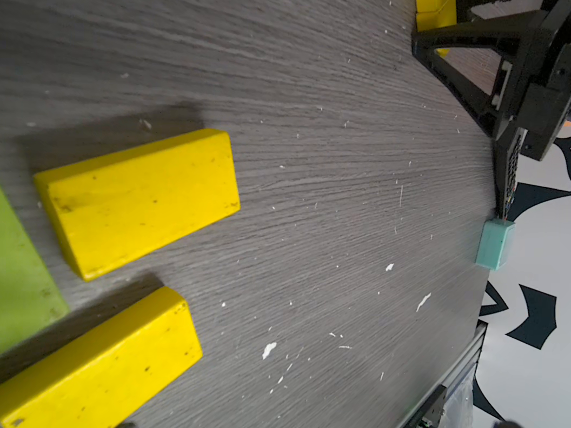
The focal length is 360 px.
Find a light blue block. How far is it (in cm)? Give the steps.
Position in the image: (496, 235)
Endpoints: (488, 268), (500, 219)
Span in pixels = √((500 − 488)² + (268 − 219)²) = 50 px
True span ≈ 6.6 cm
Distance from the camera = focal length × true span / span in pixels = 360 × 6.6 / 50 = 47.5 cm
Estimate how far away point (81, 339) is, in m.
0.12
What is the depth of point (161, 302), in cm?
13.7
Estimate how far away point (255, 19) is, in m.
0.15
